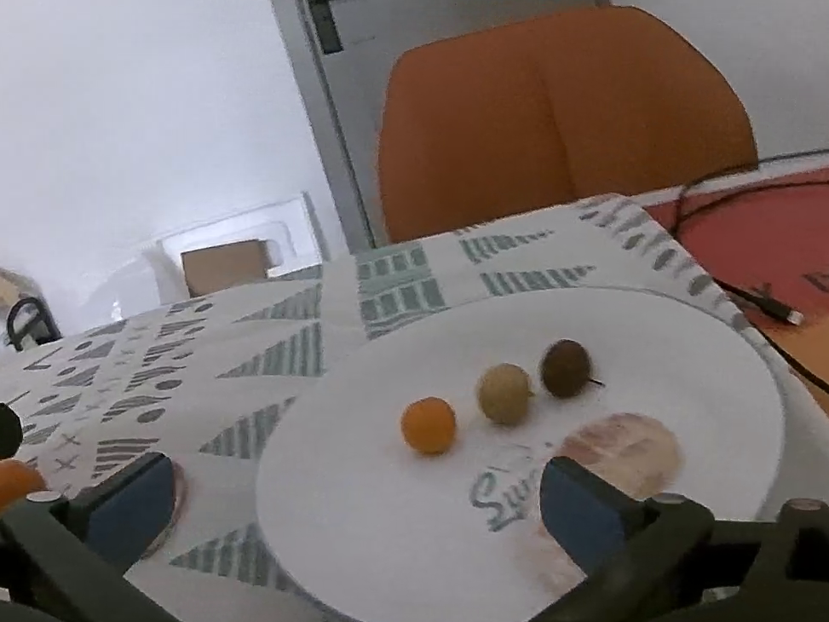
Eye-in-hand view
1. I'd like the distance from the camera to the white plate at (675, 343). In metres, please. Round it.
Maybe 0.25 m.
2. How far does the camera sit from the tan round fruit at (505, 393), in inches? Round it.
I'd estimate 11 in.
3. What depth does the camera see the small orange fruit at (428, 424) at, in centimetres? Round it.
The depth is 27 cm.
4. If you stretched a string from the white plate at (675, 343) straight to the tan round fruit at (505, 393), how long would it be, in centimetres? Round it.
About 8 cm, straight-line.
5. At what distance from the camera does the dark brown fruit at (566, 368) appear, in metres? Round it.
Looks like 0.28 m.
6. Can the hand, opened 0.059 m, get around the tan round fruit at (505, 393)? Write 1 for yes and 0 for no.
1
